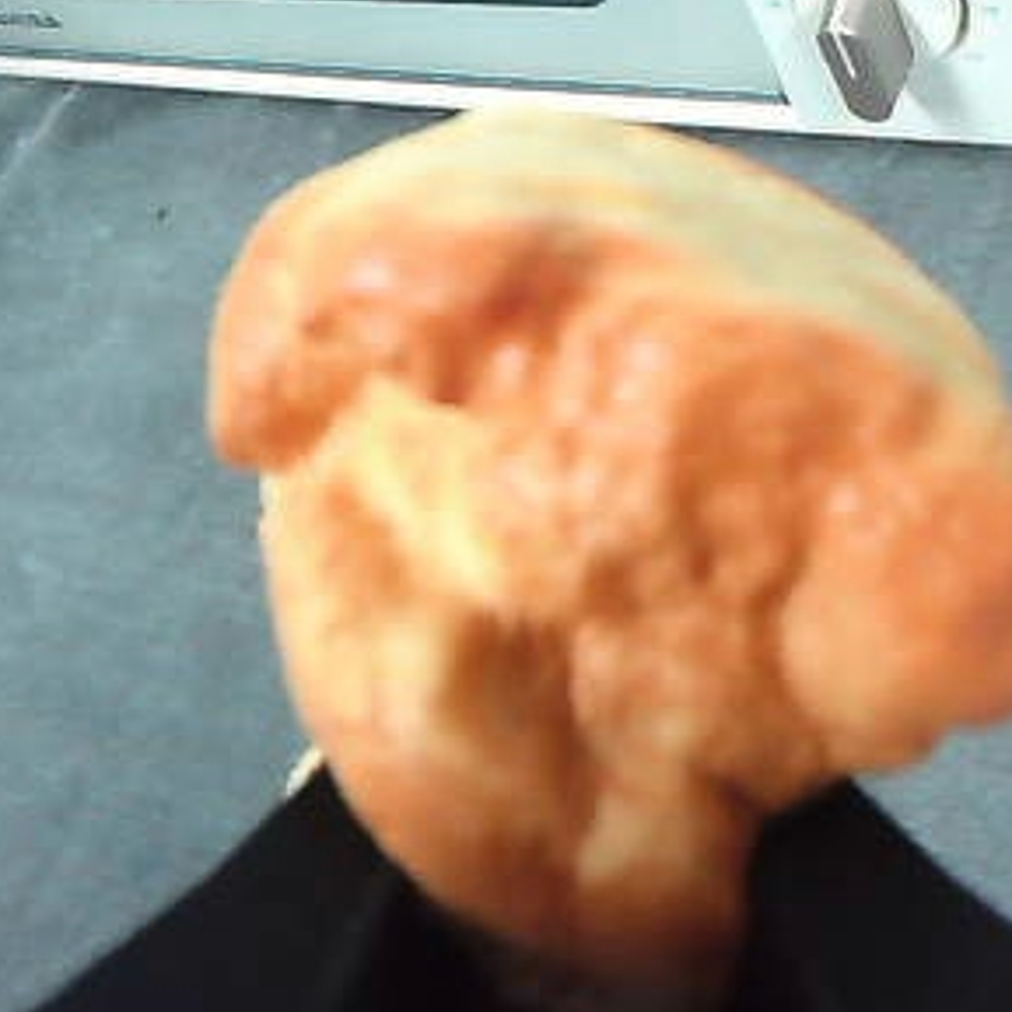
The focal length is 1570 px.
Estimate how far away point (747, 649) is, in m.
0.081
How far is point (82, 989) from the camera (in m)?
0.076
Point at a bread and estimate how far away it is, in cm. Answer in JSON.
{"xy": [632, 527], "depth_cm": 7.9}
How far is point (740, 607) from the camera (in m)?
0.081
